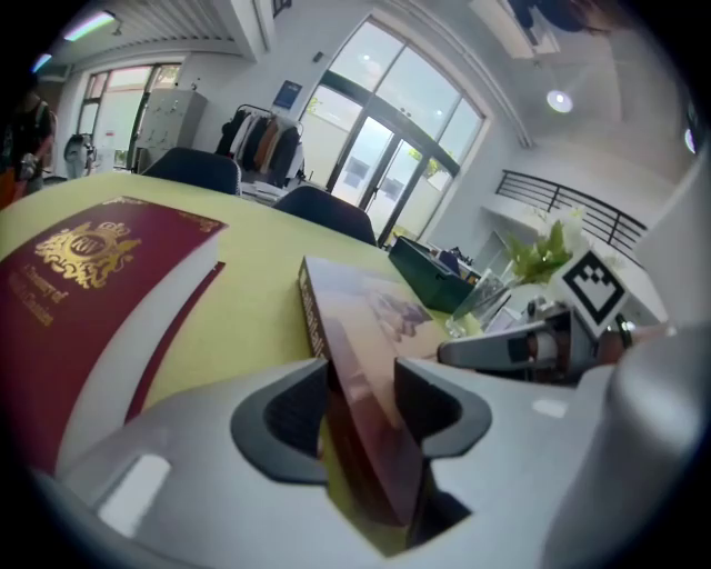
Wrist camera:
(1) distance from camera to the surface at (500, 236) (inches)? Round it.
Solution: 181in
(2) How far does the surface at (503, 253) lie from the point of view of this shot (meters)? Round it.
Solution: 5.12m
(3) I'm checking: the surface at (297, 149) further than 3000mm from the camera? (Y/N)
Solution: N
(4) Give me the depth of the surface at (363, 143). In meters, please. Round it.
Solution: 2.63m
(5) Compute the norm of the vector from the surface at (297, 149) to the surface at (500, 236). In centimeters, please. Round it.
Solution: 630cm
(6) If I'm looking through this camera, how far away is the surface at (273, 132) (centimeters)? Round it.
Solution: 165cm
